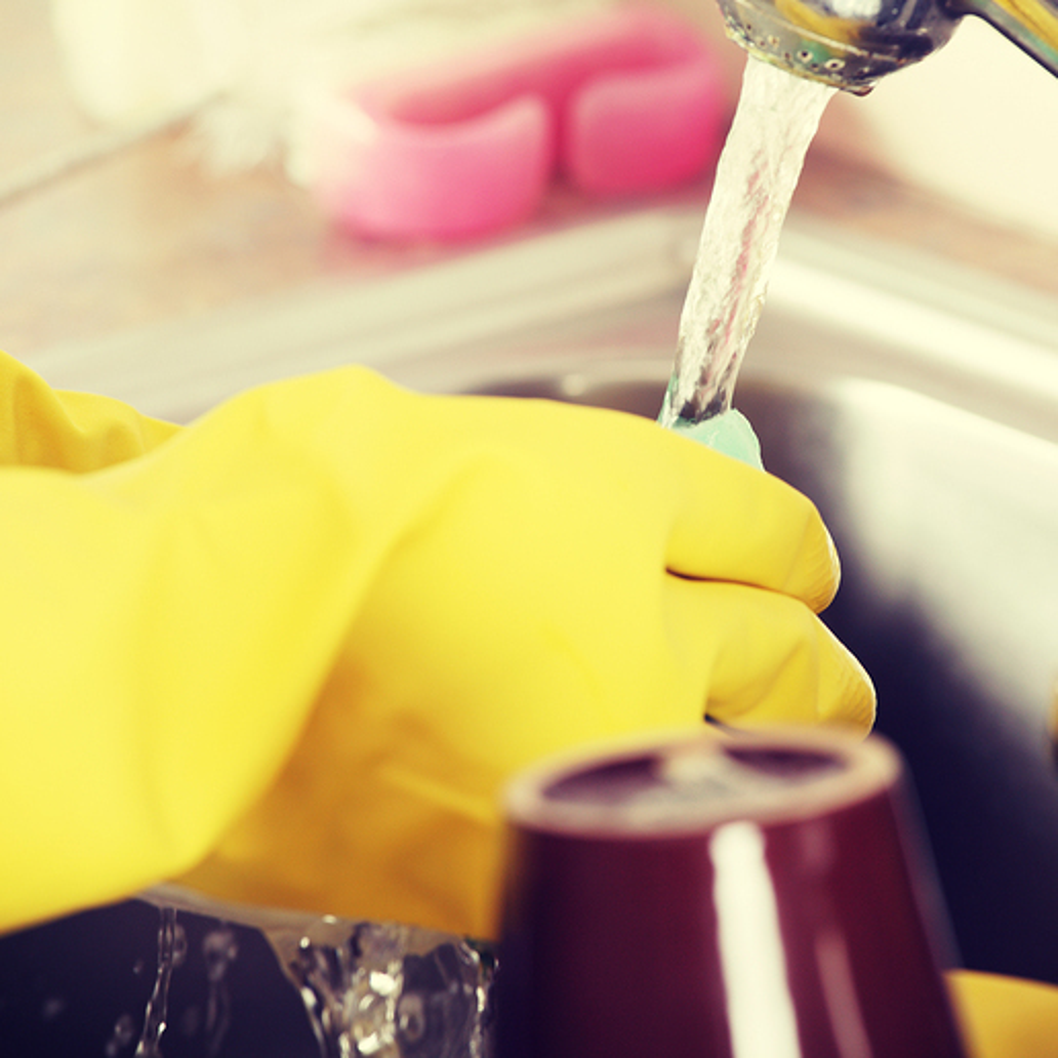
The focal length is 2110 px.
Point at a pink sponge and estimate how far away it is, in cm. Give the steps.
Pixel: (521, 130)
Edges: (316, 179), (718, 80)
Span in pixels = √((718 − 316)² + (179 − 80)²) = 414 px
True span ≈ 13.0 cm
Distance from the camera = focal length × true span ÷ span in pixels = 2110 × 13.0 ÷ 414 = 66.3 cm
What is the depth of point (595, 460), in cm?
37.7
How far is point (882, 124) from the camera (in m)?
0.69
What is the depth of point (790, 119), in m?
0.44
